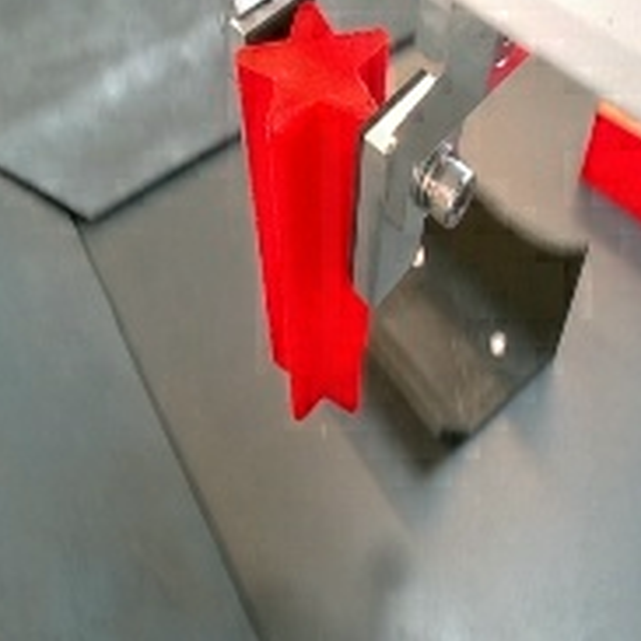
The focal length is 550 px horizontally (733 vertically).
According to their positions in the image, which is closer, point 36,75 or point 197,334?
point 197,334

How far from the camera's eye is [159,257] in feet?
1.396

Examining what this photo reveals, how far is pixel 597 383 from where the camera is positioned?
1.122 feet

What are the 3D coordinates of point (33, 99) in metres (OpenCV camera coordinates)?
(-0.235, -0.135, 0.435)

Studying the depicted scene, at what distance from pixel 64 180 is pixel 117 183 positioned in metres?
0.041

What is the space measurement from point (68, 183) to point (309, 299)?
1.219 feet

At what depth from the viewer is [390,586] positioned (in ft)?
0.950

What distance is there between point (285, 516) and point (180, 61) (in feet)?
1.051

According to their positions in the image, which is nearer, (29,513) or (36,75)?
(29,513)

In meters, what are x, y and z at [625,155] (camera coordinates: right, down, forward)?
(0.218, -0.089, 0.397)

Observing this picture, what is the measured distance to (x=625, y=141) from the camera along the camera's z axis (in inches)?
15.45

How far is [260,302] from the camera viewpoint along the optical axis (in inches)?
15.56

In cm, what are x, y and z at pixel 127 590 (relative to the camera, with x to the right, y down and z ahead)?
(-8.7, 9.2, 24.4)

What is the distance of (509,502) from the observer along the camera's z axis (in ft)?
1.010

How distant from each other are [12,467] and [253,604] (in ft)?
0.432

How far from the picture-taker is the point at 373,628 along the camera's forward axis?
0.279 metres

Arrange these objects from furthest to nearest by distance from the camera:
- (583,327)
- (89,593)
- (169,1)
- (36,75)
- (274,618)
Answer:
(169,1), (36,75), (583,327), (274,618), (89,593)

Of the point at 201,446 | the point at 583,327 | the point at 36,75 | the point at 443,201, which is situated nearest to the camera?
the point at 443,201

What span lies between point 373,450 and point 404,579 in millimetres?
61

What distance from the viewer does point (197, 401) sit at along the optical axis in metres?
0.356

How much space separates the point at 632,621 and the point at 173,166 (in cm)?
40.4

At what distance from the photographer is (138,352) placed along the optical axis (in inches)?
14.97
